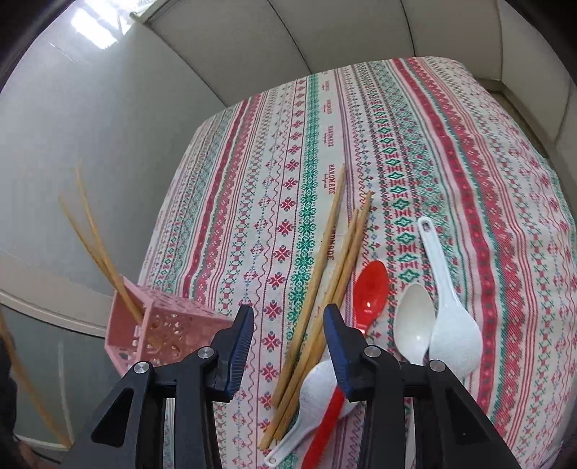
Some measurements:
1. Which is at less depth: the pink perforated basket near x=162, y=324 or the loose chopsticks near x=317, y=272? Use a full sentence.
Of the loose chopsticks near x=317, y=272 and the pink perforated basket near x=162, y=324, the one nearer the lens is the pink perforated basket.
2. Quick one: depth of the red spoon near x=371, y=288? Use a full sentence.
Seen from the camera, the red spoon near x=371, y=288 lies at a depth of 6.3 inches.
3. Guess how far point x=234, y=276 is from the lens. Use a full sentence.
From the viewpoint of this photo, point x=234, y=276 is 9.1 inches away.
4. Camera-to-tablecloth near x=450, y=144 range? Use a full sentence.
The range from the camera to the tablecloth near x=450, y=144 is 6.8 inches.
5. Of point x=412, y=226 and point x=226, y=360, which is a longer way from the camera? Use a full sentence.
Between point x=412, y=226 and point x=226, y=360, the one lying at greater depth is point x=412, y=226.
